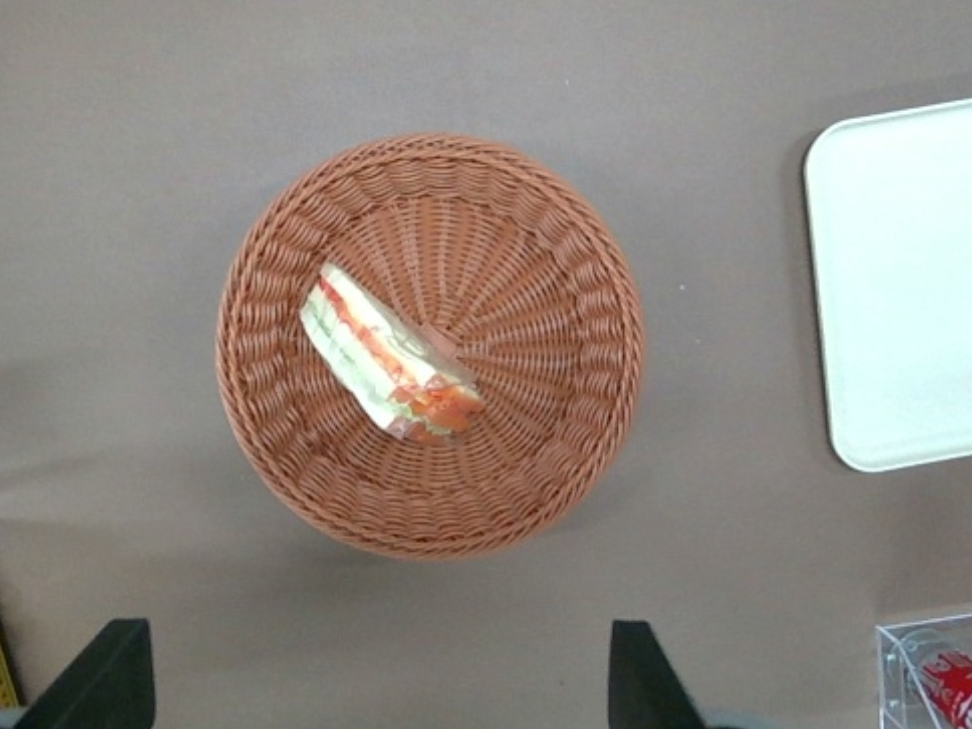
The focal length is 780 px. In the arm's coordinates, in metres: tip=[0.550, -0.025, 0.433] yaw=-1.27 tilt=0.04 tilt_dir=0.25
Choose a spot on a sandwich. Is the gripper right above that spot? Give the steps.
Sandwich: at (384, 354)
Going straight down, the gripper lands at: (421, 406)
Error right in the image ≈ -0.022 m
Error up in the image ≈ 0.031 m
Image right, in the arm's axes = (cos(yaw), sin(yaw)) = (cos(-1.27), sin(-1.27)) = (0.296, -0.955)
Image up, in the arm's axes = (-sin(yaw), cos(yaw)) = (0.955, 0.296)
Move = error right × image right + error up × image up = -0.022 × (0.296, -0.955) + 0.031 × (0.955, 0.296) = (0.023, 0.030) m
Goal = tip + move = (0.550, -0.025) + (0.023, 0.030) = (0.573, 0.005) m
Length of the move = √(0.023² + 0.030²) = 0.038 m
Lined up (within 0.02 m)? 0.038 ≥ 0.02, so no
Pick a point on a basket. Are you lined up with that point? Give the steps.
Basket: at (581, 412)
Going straight down, the gripper lands at: (421, 406)
Error right in the image ≈ 0.114 m
Error up in the image ≈ -0.020 m
Image right, in the arm's axes = (cos(yaw), sin(yaw)) = (cos(-1.27), sin(-1.27)) = (0.296, -0.955)
Image up, in the arm's axes = (-sin(yaw), cos(yaw)) = (0.955, 0.296)
Move = error right × image right + error up × image up = 0.114 × (0.296, -0.955) + (-0.020) × (0.955, 0.296) = (0.015, -0.115) m
Goal = tip + move = (0.550, -0.025) + (0.015, -0.115) = (0.565, -0.140) m
Length of the move = √(0.015² + (-0.115)²) = 0.116 m
Lined up (within 0.02 m)? 0.116 ≥ 0.02, so no
